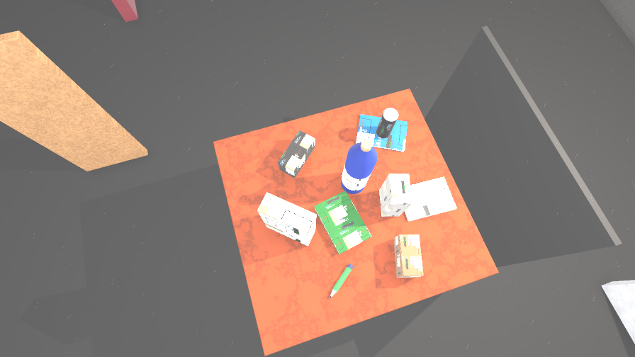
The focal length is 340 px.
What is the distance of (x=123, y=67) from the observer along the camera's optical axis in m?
2.186

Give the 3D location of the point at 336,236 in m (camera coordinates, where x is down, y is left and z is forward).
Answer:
(0.192, -0.062, 1.110)

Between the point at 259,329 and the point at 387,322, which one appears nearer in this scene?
the point at 259,329

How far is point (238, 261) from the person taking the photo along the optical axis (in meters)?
1.783

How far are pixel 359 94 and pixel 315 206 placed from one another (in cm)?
122.1

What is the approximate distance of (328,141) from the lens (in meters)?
1.257

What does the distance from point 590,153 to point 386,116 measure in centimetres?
169.1

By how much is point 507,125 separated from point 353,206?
59.2 centimetres

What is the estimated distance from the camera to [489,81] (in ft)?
3.853

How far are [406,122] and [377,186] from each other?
0.280m

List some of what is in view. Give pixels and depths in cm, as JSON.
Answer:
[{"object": "book", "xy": [429, 199], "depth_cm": 117.7}, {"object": "box", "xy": [288, 219], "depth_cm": 92.3}, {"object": "marker", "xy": [341, 280], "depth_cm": 107.1}, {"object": "can", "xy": [387, 122], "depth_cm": 114.4}]

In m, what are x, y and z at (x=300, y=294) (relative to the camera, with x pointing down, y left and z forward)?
(0.368, 0.053, 1.071)

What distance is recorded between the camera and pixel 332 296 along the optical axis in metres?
1.061

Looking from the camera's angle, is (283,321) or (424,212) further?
(424,212)

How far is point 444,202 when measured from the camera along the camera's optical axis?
1.174 meters

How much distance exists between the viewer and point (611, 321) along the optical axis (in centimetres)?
171.9

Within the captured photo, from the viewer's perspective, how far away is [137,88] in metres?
2.134

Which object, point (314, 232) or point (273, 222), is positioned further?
point (314, 232)
